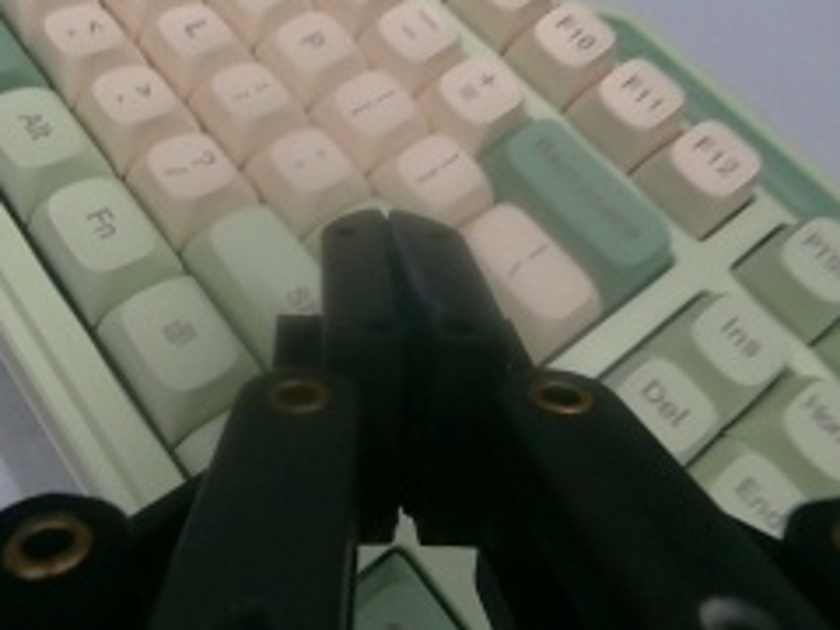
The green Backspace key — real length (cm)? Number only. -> 3.7
